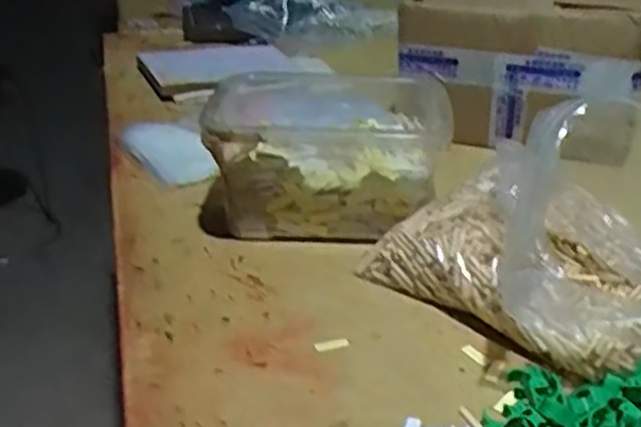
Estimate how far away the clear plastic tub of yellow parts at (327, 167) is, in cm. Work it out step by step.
Edge pixels: (200, 134), (452, 139)
Real size ≈ 28.6 cm
Size in the image = sqrt((452 - 200)^2 + (139 - 134)^2) = 252 px
Focal length ≈ 780 px
Distance from the camera = focal length * real size / size in the image = 780 * 28.6 / 252 = 88.5 cm
